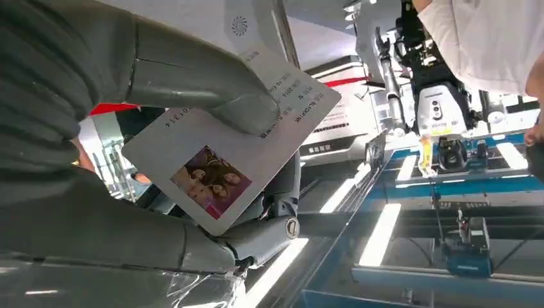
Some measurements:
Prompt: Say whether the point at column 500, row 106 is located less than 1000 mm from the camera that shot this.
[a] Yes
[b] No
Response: [b] No

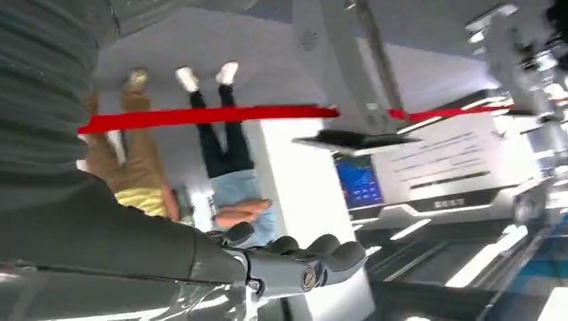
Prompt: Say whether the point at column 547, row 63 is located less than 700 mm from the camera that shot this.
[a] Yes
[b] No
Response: [b] No

